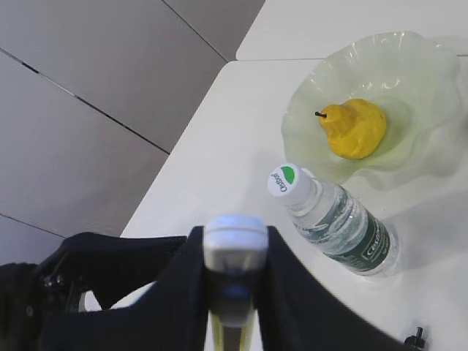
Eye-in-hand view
1. Edge to edge, how wide is the pear at pixel (x=355, y=128)? (Unit: cm)
I'd estimate 7.1 centimeters.
2. How far from the camera would you say the pear at pixel (x=355, y=128) is? (Unit: cm)
Estimated at 42.2 centimeters.
